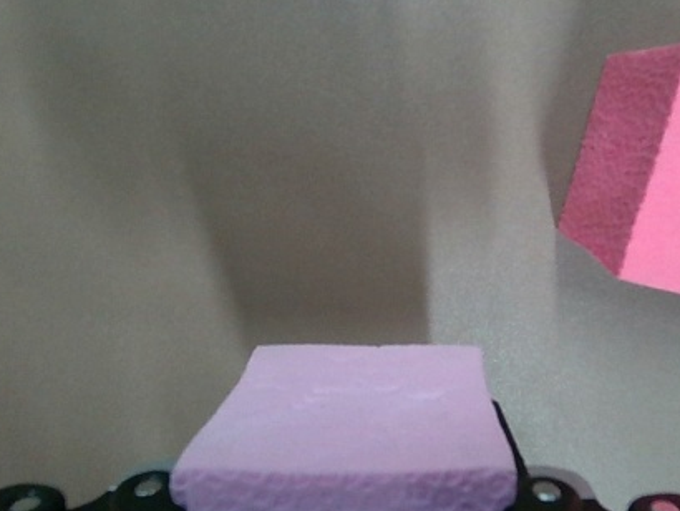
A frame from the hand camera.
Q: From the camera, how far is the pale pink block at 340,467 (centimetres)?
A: Roughly 11cm
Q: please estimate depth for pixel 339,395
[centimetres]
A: Roughly 14cm
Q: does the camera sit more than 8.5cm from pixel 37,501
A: Yep
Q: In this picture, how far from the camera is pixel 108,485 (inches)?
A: Roughly 10in
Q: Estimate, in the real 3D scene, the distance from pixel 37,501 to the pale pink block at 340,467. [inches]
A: Roughly 2in
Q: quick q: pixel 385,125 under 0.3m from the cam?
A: Yep
